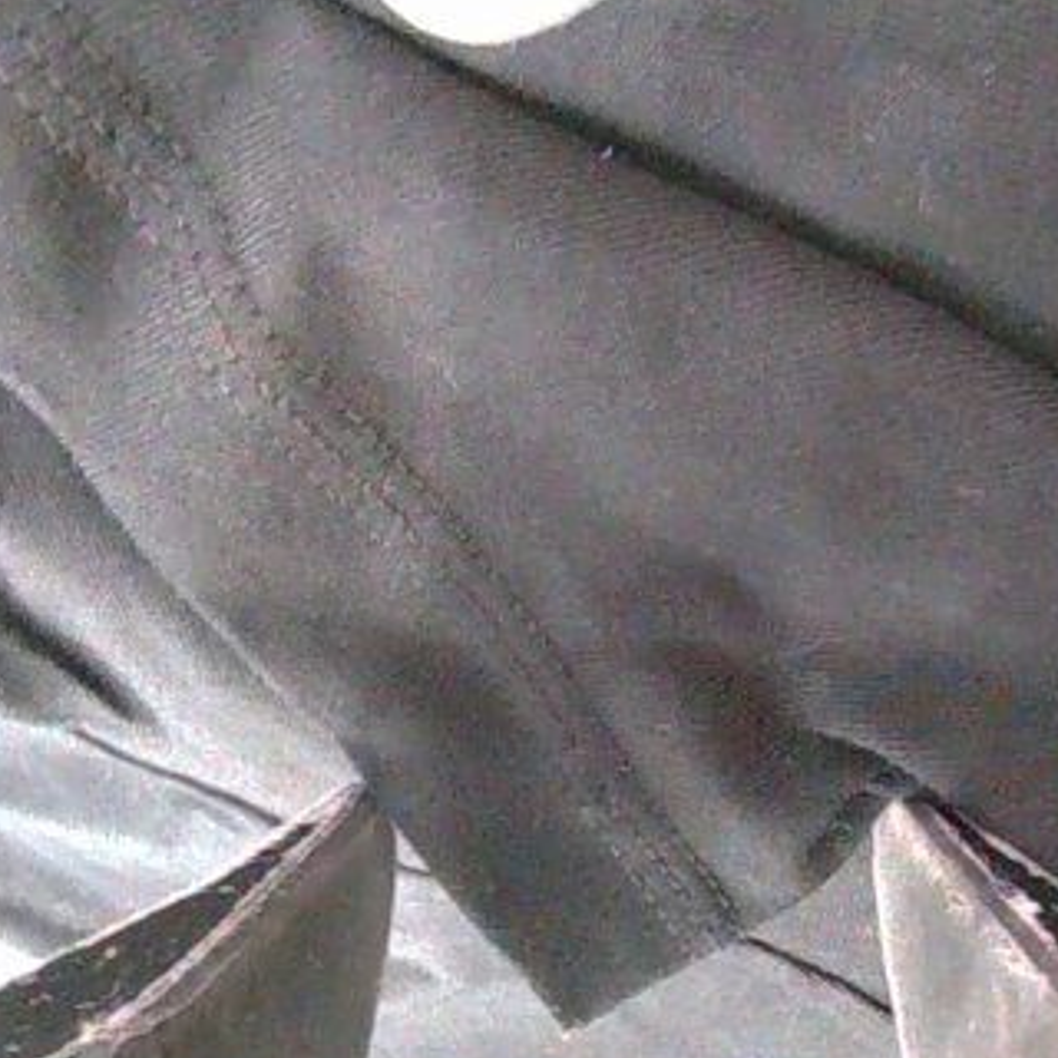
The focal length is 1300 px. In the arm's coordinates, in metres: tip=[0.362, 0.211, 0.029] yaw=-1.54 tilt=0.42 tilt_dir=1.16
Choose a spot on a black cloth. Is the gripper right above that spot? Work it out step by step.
Black cloth: pixel (573, 887)
Going straight down, the gripper lands at: (635, 808)
Error right in the image ≈ -0.003 m
Error up in the image ≈ -0.005 m
Image right, in the arm's axes = (cos(yaw), sin(yaw)) = (cos(-1.54), sin(-1.54)) = (0.031, -1.000)
Image up, in the arm's axes = (-sin(yaw), cos(yaw)) = (1.000, 0.031)
Move = error right × image right + error up × image up = -0.003 × (0.031, -1.000) + (-0.005) × (1.000, 0.031) = (-0.005, 0.003) m
New position = tip + move = (0.362, 0.211) + (-0.005, 0.003) = (0.357, 0.214) m
Distance to move = √((-0.005)² + 0.003²) = 0.006 m
Lined up (within 0.02 m)? 0.006 < 0.02, so yes
